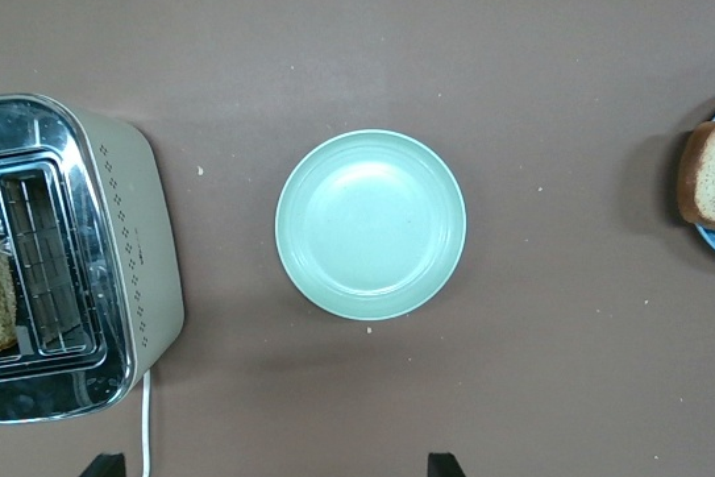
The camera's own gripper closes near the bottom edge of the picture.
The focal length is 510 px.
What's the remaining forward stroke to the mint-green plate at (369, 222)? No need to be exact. ~390 millimeters.
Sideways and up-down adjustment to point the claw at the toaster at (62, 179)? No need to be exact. Left by 170 millimeters; up by 109 millimeters.
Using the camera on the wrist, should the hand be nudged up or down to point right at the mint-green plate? Up.
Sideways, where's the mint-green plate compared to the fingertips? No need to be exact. Right by 72 millimeters.
